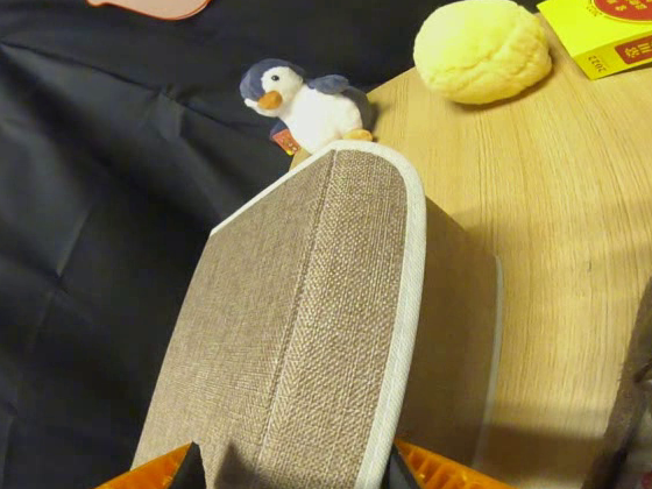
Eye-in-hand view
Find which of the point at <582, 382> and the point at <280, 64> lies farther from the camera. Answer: point at <280, 64>
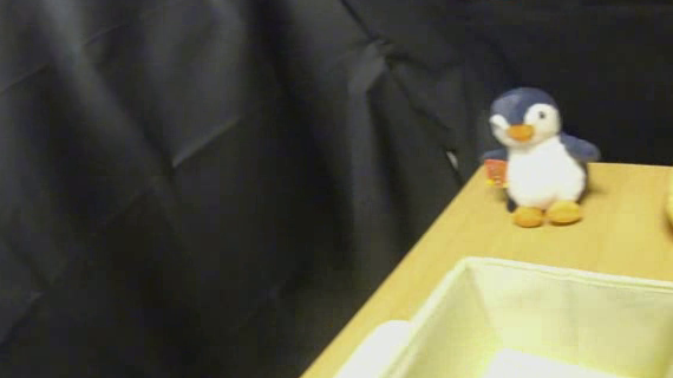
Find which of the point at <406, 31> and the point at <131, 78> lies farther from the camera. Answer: point at <406, 31>
